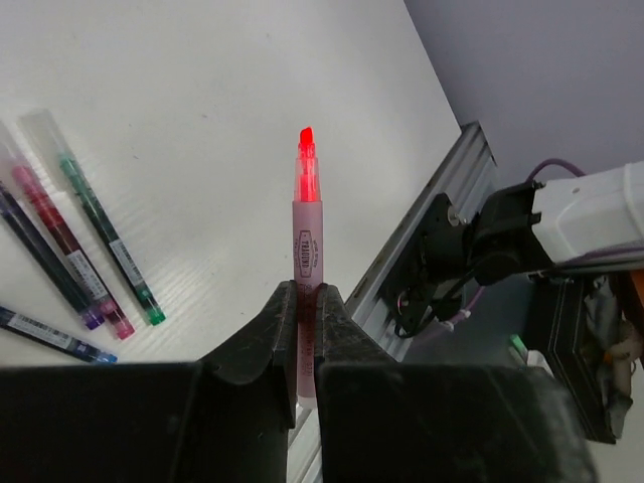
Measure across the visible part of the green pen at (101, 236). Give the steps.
True span ≈ 13.8 cm
Opposite edges: (31, 112), (150, 321)
Apparent span = √((150 - 31)² + (321 - 112)²) = 241 px
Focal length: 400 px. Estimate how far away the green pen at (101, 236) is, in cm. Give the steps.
Distance = focal length · true span / apparent span = 400 · 13.8 / 241 = 22.9 cm
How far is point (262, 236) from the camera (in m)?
0.322
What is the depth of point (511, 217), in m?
0.372
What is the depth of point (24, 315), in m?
0.207
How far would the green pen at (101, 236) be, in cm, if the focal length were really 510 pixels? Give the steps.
Distance = focal length · true span / apparent span = 510 · 13.8 / 241 = 29.2 cm
